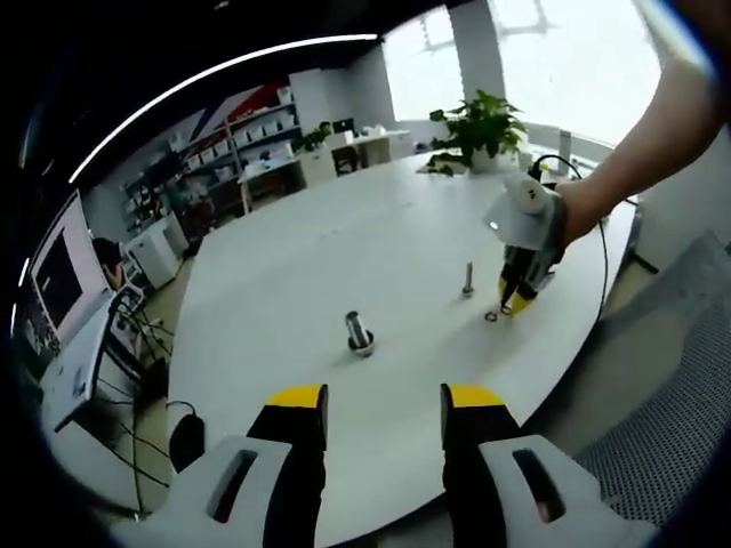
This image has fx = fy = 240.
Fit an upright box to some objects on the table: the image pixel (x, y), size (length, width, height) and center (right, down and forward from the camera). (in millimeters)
- small metal bolt: [358, 332], [17, 16, 64], [-8, 77, 297] mm

